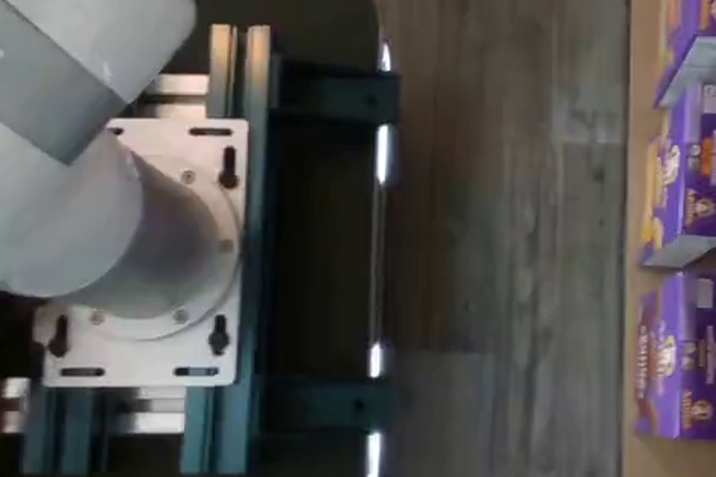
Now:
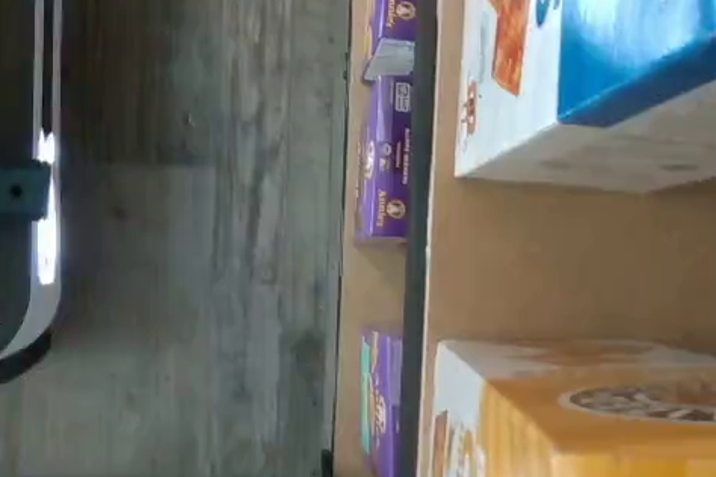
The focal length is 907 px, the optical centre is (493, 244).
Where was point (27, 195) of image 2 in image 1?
[369, 409]
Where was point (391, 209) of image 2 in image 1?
[697, 410]
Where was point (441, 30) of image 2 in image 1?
out of view
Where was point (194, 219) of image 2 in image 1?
[473, 404]
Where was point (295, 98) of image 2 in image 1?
[567, 283]
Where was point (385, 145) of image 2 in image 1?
[689, 343]
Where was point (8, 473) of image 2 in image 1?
out of view
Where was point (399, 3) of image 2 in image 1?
[697, 202]
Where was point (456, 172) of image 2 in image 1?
out of view
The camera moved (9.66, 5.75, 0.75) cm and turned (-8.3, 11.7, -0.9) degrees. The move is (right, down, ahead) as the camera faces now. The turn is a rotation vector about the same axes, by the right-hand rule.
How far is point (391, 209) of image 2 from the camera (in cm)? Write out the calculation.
Same point in image 1: (697, 410)
Lens distortion: small
Corrected for the turn = (697, 410) rotated by (8.3, -11.7, 0.9) degrees = (505, 276)
Parallax in x = 505 - 391 = 114 px
Pixels from centre = 505 - 493 = 12 px
Depth = (focal length × move right - pixels from centre × move ahead) / parallax = (907 × 9.66 - 12 × 0.75) / 114 = (8761.62 - 9) / 114 = 8752.62 / 114 = 76.8 cm
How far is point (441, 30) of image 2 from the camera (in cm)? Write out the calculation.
Same point in image 1: out of view, so can't triangulate
Depth ≈ 33.2 cm
